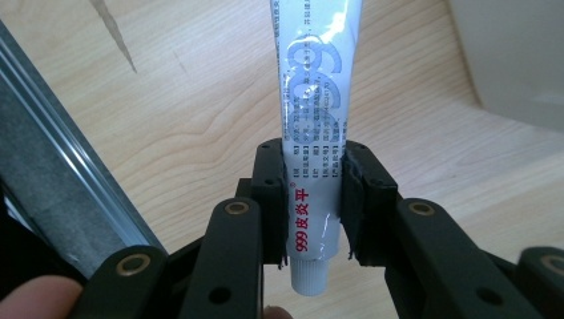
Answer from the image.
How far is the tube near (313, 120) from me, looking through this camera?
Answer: About 9.1 cm.
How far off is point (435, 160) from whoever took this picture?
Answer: Its depth is about 22.5 cm.
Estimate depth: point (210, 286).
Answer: About 5.1 cm from the camera.
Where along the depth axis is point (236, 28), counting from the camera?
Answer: 20.6 cm or so.
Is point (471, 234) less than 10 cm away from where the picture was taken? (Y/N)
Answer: N
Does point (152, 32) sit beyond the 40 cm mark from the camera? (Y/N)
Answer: N
